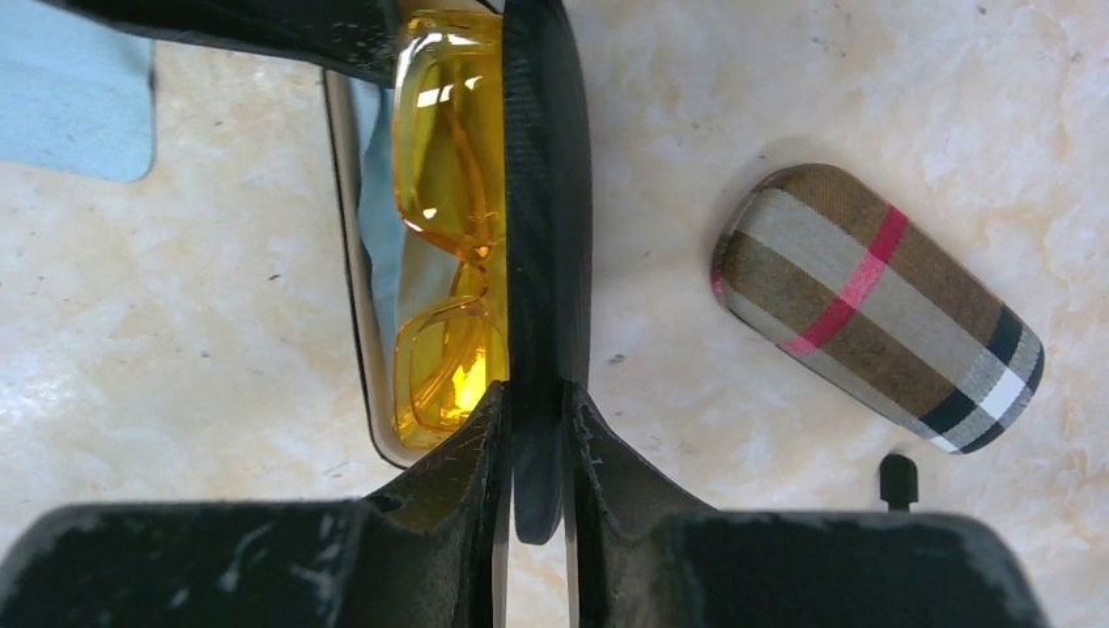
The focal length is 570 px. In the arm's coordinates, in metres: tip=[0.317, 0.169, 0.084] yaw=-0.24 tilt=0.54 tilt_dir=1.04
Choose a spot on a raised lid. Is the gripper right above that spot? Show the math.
Raised lid: at (543, 195)
Going straight down, the gripper lands at: (511, 308)
Gap right in the picture ≈ 0.000 m
Gap up in the picture ≈ 0.054 m
Picture right, in the arm's axes = (cos(yaw), sin(yaw)) = (cos(-0.24), sin(-0.24)) = (0.971, -0.238)
Picture up, in the arm's axes = (-sin(yaw), cos(yaw)) = (0.238, 0.971)
Move = gap right × picture right + gap up × picture up = 0.000 × (0.971, -0.238) + 0.054 × (0.238, 0.971) = (0.013, 0.052) m
New position = tip + move = (0.317, 0.169) + (0.013, 0.052) = (0.330, 0.221) m
Length of the move = √(0.013² + 0.052²) = 0.054 m
Lined up (within 0.02 m)? 0.054 ≥ 0.02, so no
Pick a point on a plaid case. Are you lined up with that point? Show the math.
Plaid case: at (869, 308)
Going straight down, the gripper lands at: (511, 308)
Gap right in the picture ≈ 0.118 m
Gap up in the picture ≈ 0.008 m
Picture right, in the arm's axes = (cos(yaw), sin(yaw)) = (cos(-0.24), sin(-0.24)) = (0.971, -0.238)
Picture up, in the arm's axes = (-sin(yaw), cos(yaw)) = (0.238, 0.971)
Move = gap right × picture right + gap up × picture up = 0.118 × (0.971, -0.238) + 0.008 × (0.238, 0.971) = (0.116, -0.020) m
New position = tip + move = (0.317, 0.169) + (0.116, -0.020) = (0.433, 0.149) m
Length of the move = √(0.116² + (-0.020)²) = 0.118 m
Lined up (within 0.02 m)? 0.118 ≥ 0.02, so no
